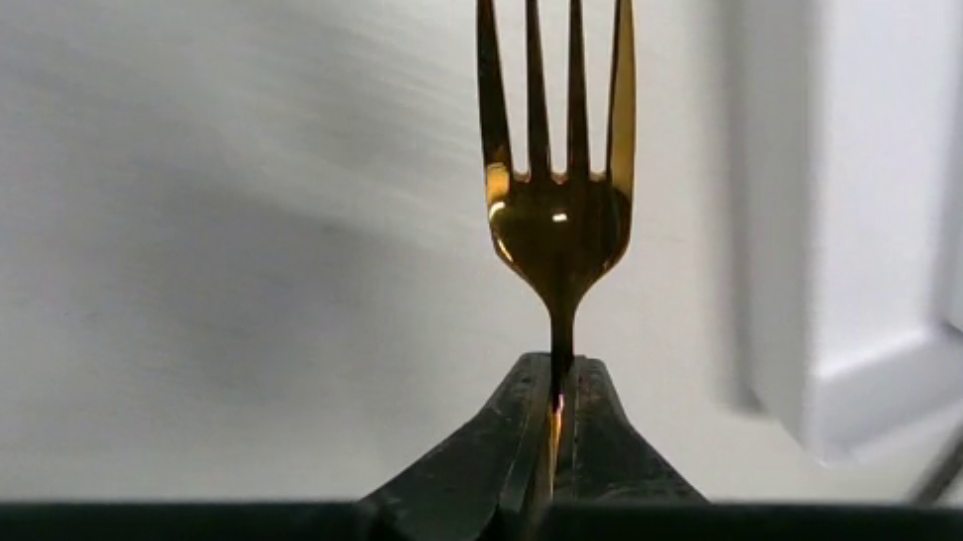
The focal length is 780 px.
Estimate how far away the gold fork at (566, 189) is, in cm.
13.3
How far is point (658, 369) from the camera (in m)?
0.280
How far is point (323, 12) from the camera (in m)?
0.185
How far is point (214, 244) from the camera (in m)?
0.202
